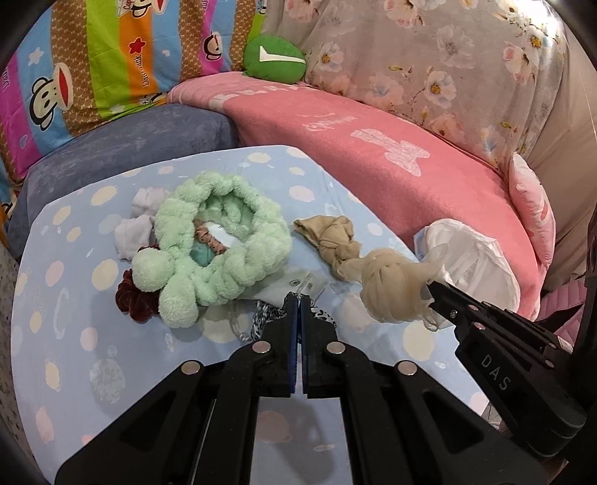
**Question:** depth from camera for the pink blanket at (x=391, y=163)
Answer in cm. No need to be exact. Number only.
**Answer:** 49

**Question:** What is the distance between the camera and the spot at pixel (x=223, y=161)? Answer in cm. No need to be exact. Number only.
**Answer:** 43

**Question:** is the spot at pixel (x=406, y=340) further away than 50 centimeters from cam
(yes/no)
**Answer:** No.

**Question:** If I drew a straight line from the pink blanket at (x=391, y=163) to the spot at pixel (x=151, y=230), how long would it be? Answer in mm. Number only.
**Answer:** 499

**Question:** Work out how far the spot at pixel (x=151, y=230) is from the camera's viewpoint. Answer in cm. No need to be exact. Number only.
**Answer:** 24

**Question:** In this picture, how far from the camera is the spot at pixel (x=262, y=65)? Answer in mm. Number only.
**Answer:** 928

